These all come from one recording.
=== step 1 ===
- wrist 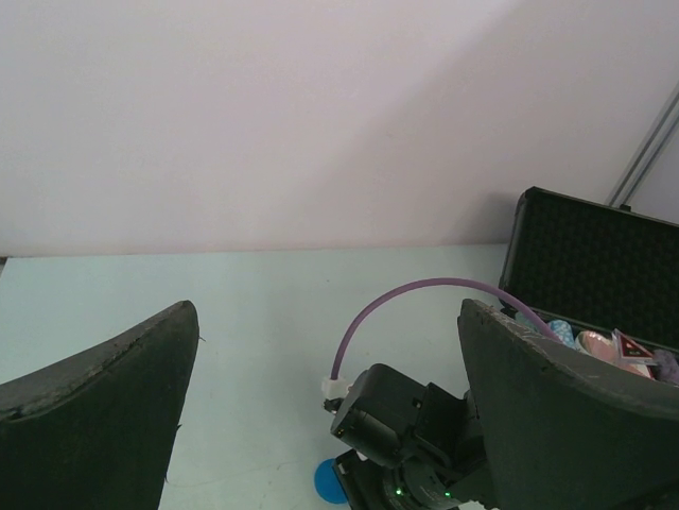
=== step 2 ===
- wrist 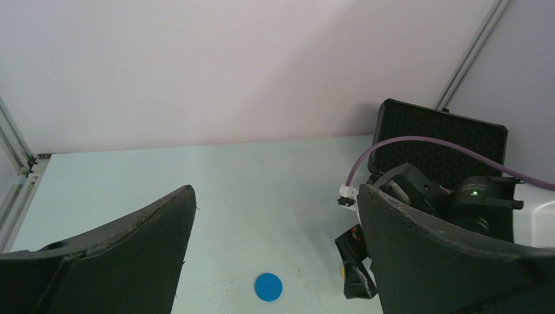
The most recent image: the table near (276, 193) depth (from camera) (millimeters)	685
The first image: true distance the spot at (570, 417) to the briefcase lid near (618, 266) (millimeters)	771
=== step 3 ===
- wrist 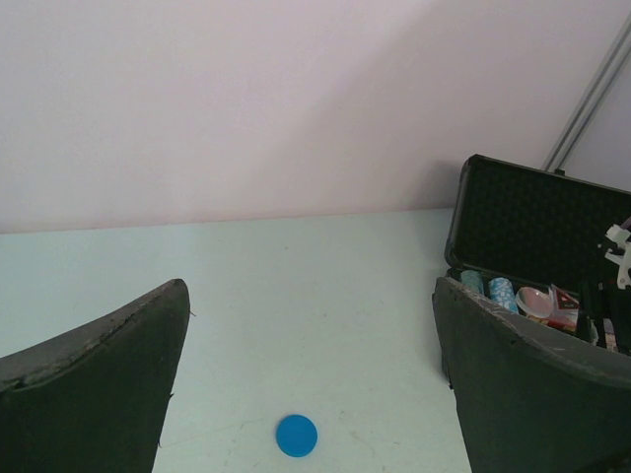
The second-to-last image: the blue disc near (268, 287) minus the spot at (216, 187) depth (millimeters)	-160
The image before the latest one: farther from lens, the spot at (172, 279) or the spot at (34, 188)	spot at (34, 188)
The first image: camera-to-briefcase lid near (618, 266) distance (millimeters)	735
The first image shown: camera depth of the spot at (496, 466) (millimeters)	117
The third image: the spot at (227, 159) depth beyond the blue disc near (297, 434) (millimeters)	209
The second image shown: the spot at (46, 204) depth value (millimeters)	567
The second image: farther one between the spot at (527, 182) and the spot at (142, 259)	spot at (527, 182)
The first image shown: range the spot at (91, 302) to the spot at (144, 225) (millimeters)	147
